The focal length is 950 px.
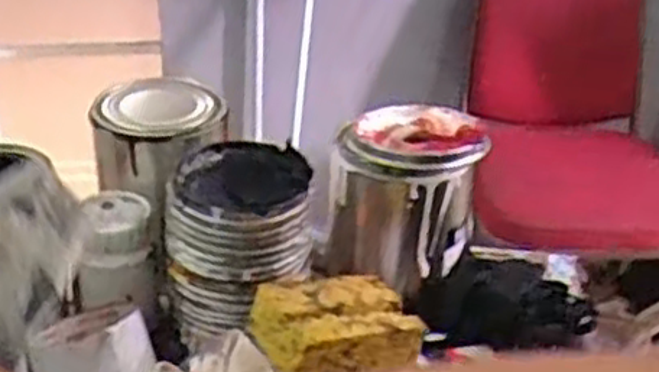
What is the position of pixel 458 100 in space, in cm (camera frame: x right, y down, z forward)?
(30.1, -19.9, 228.7)

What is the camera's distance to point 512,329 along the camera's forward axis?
755mm

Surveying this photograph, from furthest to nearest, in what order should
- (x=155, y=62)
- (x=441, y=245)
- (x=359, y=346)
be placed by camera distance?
(x=155, y=62) > (x=441, y=245) > (x=359, y=346)

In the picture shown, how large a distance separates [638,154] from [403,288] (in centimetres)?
121.3

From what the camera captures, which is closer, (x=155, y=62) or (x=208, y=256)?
(x=208, y=256)

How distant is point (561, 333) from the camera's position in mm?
764

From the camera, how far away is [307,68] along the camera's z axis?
2.098 meters

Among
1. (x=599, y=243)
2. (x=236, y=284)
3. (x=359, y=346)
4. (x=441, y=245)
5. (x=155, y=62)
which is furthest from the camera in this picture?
(x=155, y=62)

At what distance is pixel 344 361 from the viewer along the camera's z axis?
1.967ft

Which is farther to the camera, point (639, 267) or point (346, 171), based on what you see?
point (639, 267)

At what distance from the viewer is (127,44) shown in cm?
215.9

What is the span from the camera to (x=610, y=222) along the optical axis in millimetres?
1795

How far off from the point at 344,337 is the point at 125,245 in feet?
0.601

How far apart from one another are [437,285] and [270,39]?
1.374 m

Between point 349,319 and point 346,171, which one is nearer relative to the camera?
point 349,319

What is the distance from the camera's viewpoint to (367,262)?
2.555 ft

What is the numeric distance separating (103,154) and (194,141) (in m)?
0.076

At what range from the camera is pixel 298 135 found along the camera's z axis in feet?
7.100

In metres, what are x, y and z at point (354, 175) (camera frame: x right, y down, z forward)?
(0.018, -0.007, 0.720)

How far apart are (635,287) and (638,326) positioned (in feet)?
0.407

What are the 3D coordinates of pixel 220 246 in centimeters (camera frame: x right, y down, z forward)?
(-7.5, 4.2, 64.9)

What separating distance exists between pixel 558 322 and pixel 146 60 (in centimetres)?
156.2

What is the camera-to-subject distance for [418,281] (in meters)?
0.774
